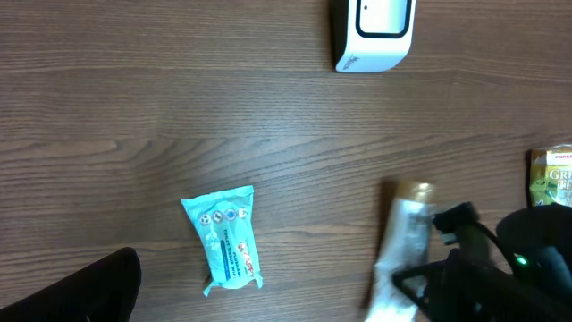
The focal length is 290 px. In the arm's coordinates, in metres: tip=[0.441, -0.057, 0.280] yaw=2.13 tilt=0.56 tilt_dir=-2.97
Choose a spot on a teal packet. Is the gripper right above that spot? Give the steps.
Teal packet: at (219, 210)
Where the gripper would land: (236, 201)
Offset right in the image ≈ -0.021 m
Offset up in the image ≈ -0.011 m
Image right, in the arm's axes = (cos(yaw), sin(yaw)) = (cos(2.13), sin(2.13)) = (-0.531, 0.848)
Image up, in the arm's axes = (-sin(yaw), cos(yaw)) = (-0.848, -0.531)
Move = offset right · image right + offset up · image up = -0.021 · (-0.531, 0.848) + (-0.011) · (-0.848, -0.531) = (0.020, -0.012) m
New position = tip + move = (0.441, -0.057) + (0.020, -0.012) = (0.461, -0.069) m
Length of the move = √(0.020² + (-0.012)²) = 0.023 m
Lined up (within 0.02 m)? 0.023 ≥ 0.02, so no
